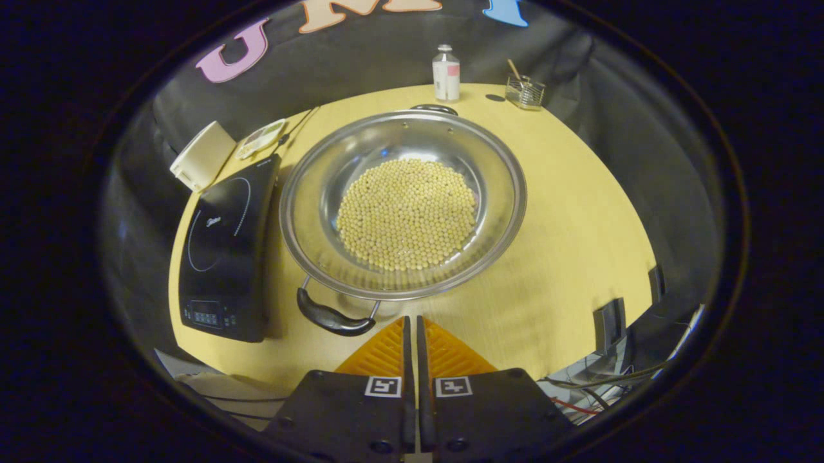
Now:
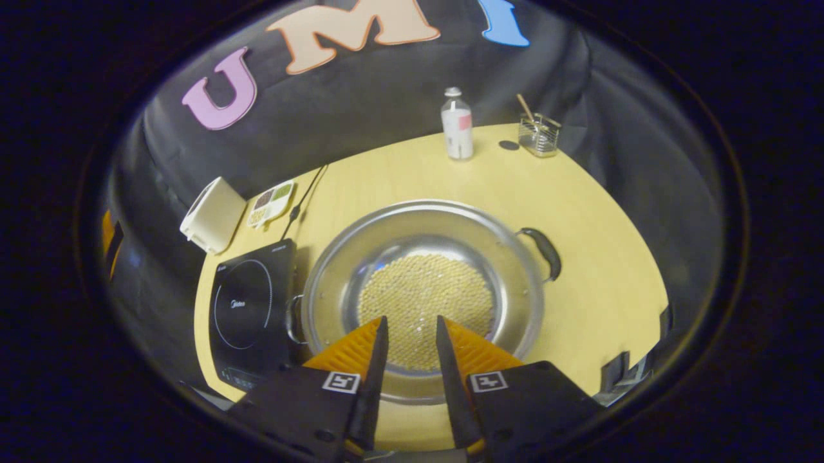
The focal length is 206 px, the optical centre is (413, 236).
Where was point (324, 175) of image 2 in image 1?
[315, 113]
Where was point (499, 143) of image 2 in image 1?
[486, 95]
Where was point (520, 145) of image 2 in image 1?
[506, 99]
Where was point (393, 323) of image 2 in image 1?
[370, 220]
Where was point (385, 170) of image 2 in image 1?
[376, 108]
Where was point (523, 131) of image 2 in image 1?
[510, 89]
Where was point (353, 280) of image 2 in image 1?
[337, 178]
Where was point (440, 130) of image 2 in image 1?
[431, 79]
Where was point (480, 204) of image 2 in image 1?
hidden
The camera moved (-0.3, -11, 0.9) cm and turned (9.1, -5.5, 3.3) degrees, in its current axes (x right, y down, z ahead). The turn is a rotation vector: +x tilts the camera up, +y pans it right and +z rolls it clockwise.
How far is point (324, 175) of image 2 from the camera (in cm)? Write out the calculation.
Match in image 1: (315, 113)
Lens distortion: too large to triangulate
Depth ~ 52.8 cm
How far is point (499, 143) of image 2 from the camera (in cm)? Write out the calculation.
Match in image 1: (486, 95)
Lens distortion: too large to triangulate
Depth ~ 45.9 cm
